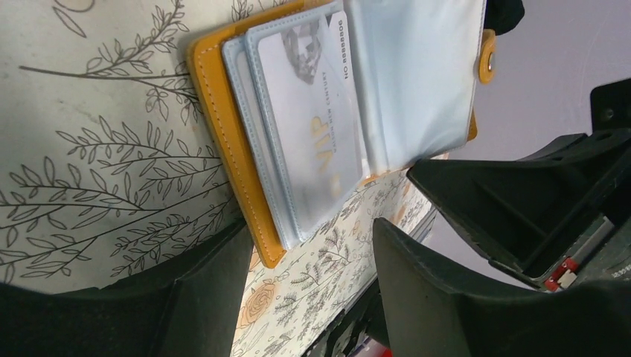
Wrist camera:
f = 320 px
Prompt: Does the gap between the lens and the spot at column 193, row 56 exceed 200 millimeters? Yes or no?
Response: No.

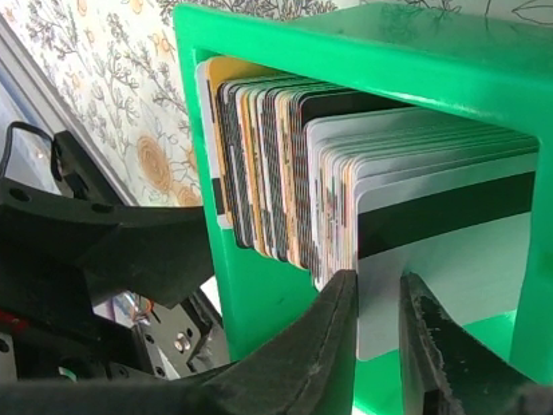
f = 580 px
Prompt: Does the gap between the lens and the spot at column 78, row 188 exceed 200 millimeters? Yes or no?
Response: Yes.

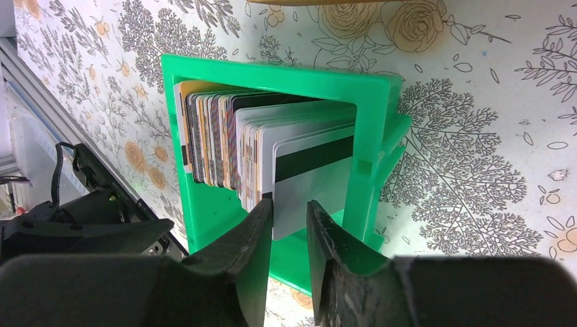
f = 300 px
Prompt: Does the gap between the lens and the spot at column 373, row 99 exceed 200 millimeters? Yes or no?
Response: No.

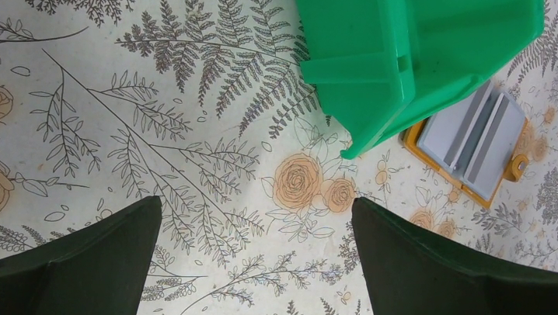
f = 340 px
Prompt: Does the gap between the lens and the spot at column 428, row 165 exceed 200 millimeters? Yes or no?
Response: Yes.

